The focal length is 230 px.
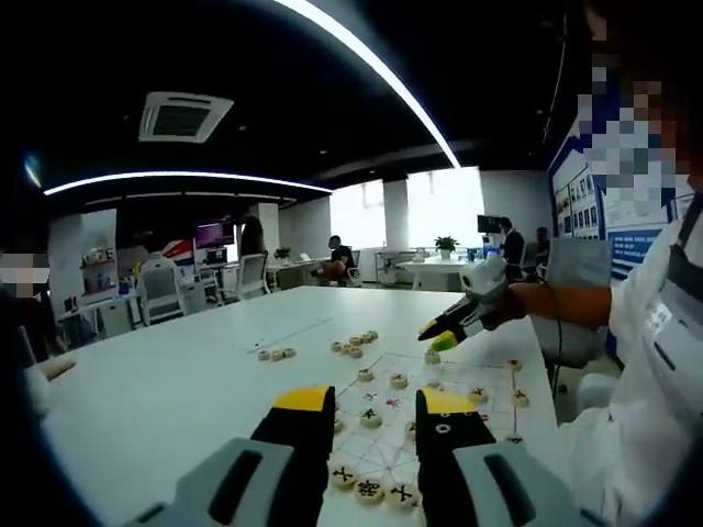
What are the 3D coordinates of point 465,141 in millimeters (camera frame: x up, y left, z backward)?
(2459, -1642, -3179)

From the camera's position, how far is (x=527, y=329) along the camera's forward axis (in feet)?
1.533

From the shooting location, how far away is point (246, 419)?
0.242 metres

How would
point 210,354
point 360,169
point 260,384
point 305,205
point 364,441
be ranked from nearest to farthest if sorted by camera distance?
point 364,441 → point 260,384 → point 210,354 → point 360,169 → point 305,205

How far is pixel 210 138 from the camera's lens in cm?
221.6

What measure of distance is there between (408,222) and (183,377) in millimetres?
4955

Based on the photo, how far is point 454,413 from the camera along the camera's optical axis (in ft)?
0.271

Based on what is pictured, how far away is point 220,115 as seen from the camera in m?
1.490

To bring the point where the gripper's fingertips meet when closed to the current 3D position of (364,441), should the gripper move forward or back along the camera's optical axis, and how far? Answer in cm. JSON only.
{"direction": "forward", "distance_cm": 9.3}

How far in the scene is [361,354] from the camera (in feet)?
1.453

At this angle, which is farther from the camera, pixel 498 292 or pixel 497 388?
pixel 498 292

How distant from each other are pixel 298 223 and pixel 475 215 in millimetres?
4801

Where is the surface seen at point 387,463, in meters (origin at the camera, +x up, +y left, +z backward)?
(-0.180, -0.018, -0.182)

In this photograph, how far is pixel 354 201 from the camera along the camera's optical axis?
5.531 m

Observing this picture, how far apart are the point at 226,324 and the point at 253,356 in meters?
0.307

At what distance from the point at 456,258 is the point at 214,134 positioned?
12.465 ft

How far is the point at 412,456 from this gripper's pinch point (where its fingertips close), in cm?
15.0

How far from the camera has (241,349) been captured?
47.1cm

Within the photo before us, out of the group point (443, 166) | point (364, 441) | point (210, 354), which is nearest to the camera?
point (364, 441)

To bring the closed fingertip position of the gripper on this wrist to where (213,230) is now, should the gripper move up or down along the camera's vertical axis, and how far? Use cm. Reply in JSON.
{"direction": "up", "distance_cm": 79.6}

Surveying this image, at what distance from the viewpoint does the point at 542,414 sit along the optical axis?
0.653ft

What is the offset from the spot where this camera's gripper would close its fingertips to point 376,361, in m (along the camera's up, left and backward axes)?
(-0.092, -0.015, -0.289)

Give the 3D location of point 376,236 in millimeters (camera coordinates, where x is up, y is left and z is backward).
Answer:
(1108, -160, -5310)

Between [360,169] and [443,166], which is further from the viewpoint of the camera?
[360,169]

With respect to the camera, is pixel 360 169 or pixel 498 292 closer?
pixel 498 292

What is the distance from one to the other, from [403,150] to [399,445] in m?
4.605

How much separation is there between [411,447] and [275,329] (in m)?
0.513
